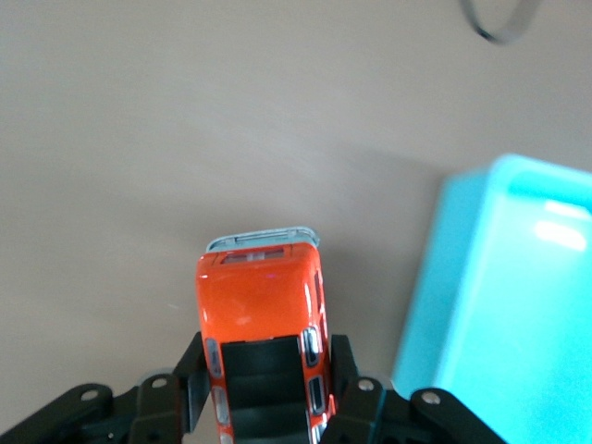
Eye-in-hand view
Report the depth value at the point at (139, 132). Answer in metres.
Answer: ~0.325 metres
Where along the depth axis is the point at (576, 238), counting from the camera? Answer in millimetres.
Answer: ~346 millimetres
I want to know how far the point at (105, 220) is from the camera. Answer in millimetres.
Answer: ~332 millimetres
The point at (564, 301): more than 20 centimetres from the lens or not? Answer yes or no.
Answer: Yes
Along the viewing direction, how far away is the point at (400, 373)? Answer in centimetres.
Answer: ~34.3 centimetres
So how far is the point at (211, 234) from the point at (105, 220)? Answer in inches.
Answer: ~3.9 inches
